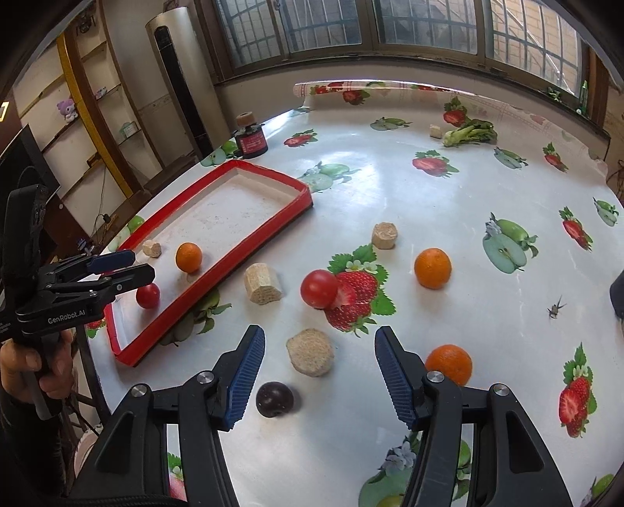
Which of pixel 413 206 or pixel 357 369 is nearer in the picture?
pixel 357 369

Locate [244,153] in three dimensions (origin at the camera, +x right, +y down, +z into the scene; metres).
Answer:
(-0.146, -0.228, 0.420)

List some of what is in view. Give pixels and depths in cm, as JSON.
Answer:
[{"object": "tomato", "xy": [319, 288], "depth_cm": 19.3}]

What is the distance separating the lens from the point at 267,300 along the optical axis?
0.218 metres

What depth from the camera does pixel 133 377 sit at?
18.6cm

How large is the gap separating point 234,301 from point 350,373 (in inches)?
5.14

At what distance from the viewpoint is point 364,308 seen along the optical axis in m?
0.201

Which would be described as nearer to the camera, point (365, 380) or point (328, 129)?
point (365, 380)

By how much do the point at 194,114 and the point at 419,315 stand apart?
2050 millimetres

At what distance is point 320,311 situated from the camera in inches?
8.14

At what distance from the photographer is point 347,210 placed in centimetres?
28.0

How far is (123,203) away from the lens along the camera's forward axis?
153.7 cm

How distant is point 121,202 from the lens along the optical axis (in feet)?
5.006

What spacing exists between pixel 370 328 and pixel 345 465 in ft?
0.369

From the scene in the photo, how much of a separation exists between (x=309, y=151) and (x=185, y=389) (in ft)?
1.373

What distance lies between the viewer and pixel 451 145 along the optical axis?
13.87 inches

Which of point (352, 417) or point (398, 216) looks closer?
point (352, 417)

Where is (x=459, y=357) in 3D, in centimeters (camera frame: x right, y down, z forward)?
(9.5, 6.0, 13.4)
